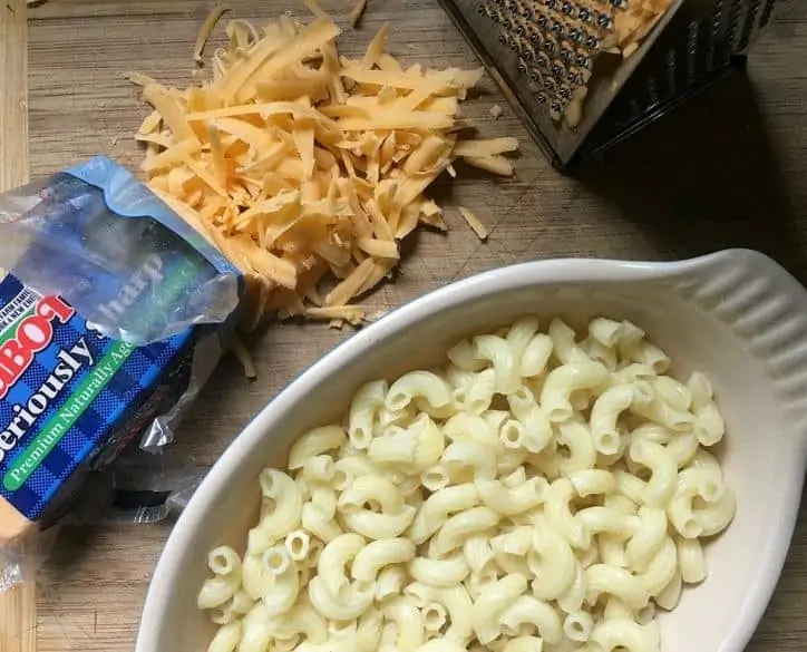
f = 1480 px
Q: Tell me the distance from the viewpoint to the pile of shredded cheese at 309,159. Report lengths in centimetres.
A: 50.7cm
Q: Depth estimate for the surface at 185,436, please. Report lengths in centimetres.
A: 52.3cm
Q: How far is the surface at 653,165 from where the picture was taken? Report lengths in centimetres.
A: 52.9cm
